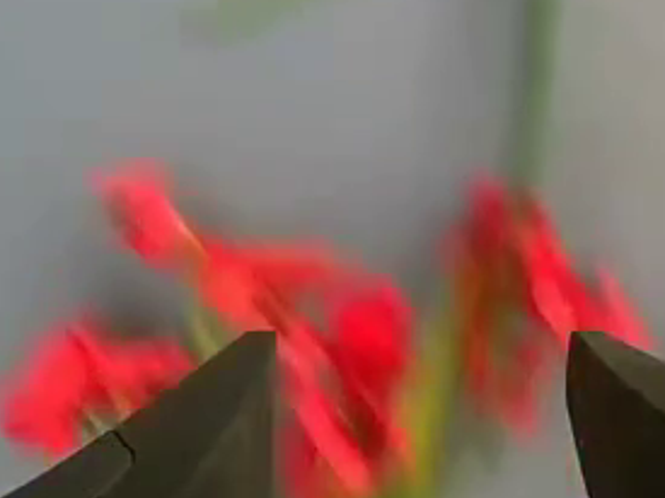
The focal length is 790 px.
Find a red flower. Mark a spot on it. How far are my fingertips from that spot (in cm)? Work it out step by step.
Where the fingertips would meet: at (444, 369), depth ~ 10.9 cm
Red flower: at (85, 375), depth ~ 19.6 cm
Forward = object depth - fingertip depth = 19.6 - 10.9 = 8.7 cm
Right of the fingertips ~ -8.1 cm
Down from the fingertips ~ 1.7 cm
Straight-line distance = sqrt(forward**2 + right**2 + down**2) = sqrt(8.7**2 + (-8.1)**2 + 1.7**2) = 12.0 cm
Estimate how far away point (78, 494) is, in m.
0.062
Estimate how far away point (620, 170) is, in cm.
21.0
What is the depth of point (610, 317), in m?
0.202
